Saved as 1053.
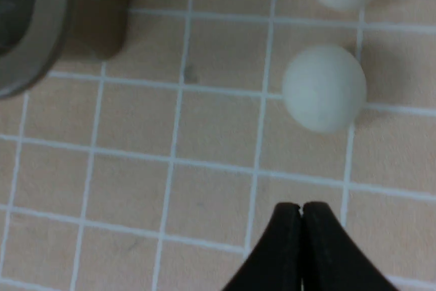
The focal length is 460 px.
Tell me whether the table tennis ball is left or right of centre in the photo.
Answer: Right
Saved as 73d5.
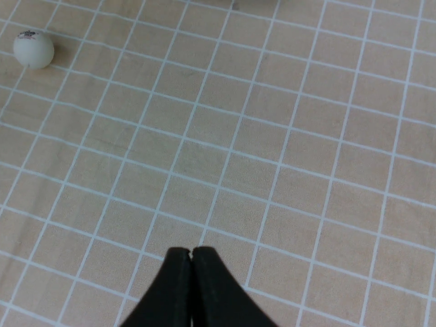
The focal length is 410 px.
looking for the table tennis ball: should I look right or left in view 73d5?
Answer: Left
